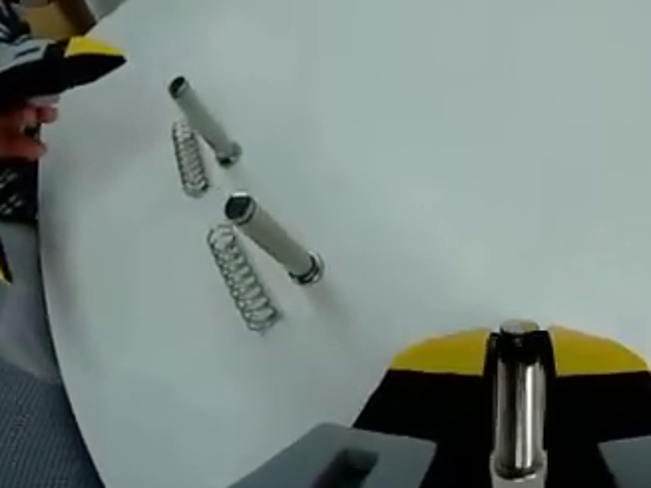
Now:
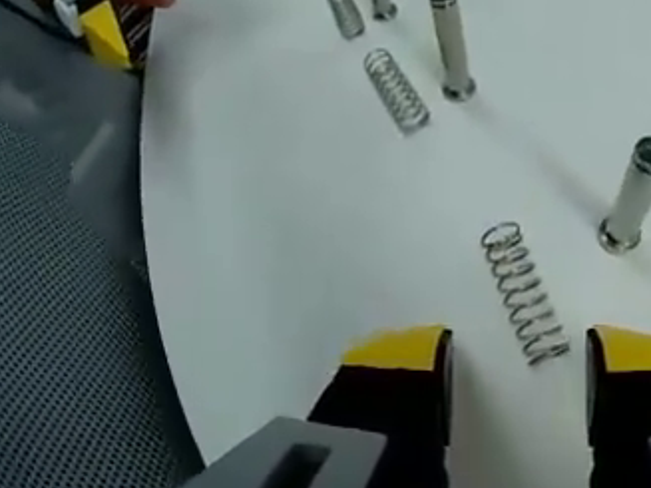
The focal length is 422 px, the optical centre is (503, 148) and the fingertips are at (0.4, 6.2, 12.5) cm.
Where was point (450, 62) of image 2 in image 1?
[282, 257]
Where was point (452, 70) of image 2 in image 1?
[288, 262]
